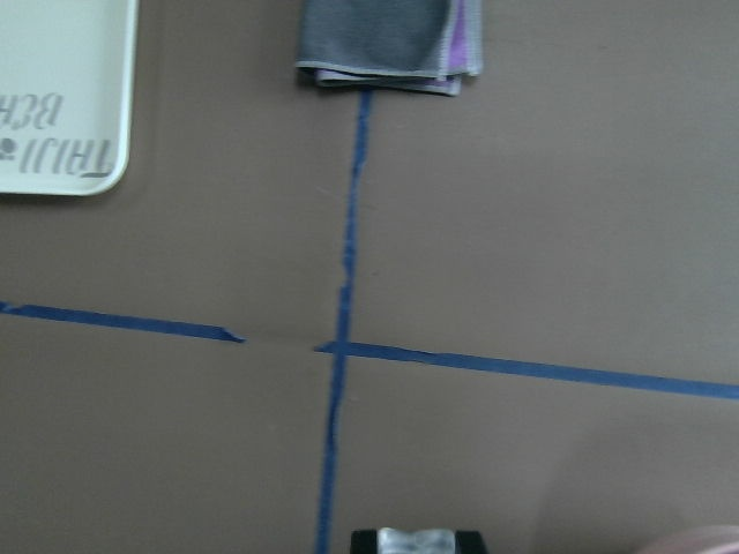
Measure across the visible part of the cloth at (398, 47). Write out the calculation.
Real size ≈ 13.6 cm
Opposite edges: (299, 47), (480, 47)
Size in the image = 480 − 299 = 181 px
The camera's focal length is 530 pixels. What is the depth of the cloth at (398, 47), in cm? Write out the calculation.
Depth = focal length × real size / size in the image = 530 × 13.6 / 181 = 39.8 cm
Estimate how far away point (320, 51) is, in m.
0.399
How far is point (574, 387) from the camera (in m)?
0.380
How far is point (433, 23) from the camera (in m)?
0.394
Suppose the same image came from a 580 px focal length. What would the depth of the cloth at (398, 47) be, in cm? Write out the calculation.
Depth = focal length × real size / size in the image = 580 × 13.6 / 181 = 43.6 cm
